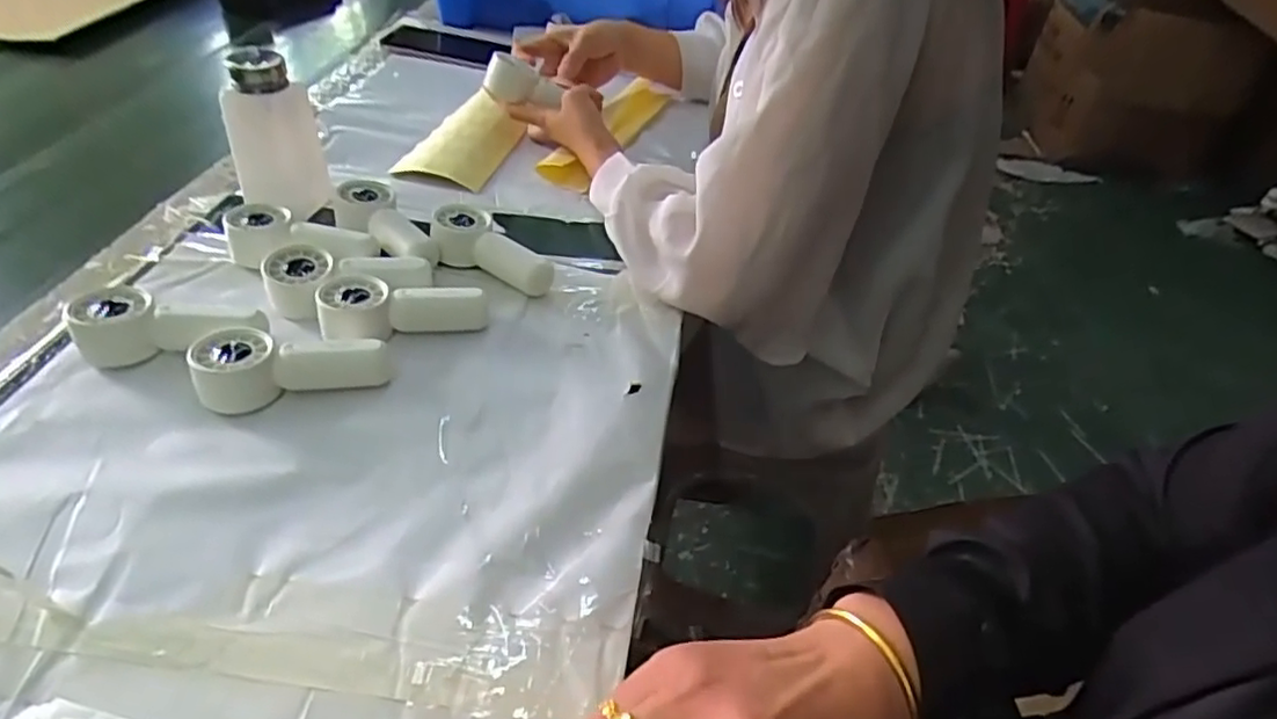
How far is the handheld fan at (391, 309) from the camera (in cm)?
50.5
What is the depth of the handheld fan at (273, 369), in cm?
45.1
